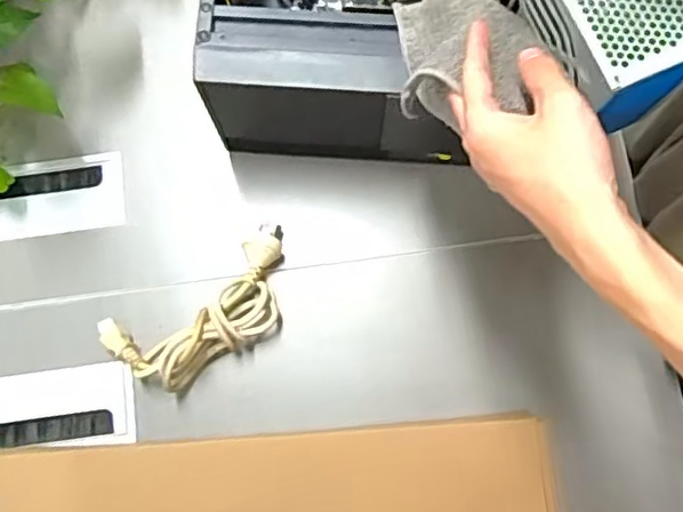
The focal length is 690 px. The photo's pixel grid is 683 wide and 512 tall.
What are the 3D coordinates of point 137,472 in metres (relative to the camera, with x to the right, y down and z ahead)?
(-0.193, 0.205, 0.650)

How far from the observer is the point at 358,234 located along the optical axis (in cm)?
70.7

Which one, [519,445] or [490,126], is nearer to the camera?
[490,126]

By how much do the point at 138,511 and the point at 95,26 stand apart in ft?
1.635

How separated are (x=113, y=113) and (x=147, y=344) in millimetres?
246

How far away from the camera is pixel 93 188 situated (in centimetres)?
71.6

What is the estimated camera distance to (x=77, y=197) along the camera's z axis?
715 millimetres

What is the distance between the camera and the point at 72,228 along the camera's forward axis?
70.4cm

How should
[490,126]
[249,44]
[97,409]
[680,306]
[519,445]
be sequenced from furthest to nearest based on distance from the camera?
[519,445]
[97,409]
[249,44]
[490,126]
[680,306]

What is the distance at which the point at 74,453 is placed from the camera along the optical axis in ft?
2.084

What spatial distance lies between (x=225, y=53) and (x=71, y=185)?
0.267 metres

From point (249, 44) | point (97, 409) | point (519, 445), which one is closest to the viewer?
point (249, 44)

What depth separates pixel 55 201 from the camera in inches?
28.06

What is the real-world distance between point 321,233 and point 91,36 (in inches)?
12.90

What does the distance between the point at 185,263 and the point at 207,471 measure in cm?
20.7

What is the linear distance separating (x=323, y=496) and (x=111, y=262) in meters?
0.318

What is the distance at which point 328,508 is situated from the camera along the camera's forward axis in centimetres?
67.8

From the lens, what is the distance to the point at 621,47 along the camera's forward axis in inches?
15.87

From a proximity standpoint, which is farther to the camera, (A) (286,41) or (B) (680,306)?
(A) (286,41)

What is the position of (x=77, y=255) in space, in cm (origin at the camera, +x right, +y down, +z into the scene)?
(-26.7, -0.1, 69.5)

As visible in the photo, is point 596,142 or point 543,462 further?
point 543,462

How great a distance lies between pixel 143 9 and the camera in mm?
743

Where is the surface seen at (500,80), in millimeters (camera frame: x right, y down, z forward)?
(100, -110, 430)
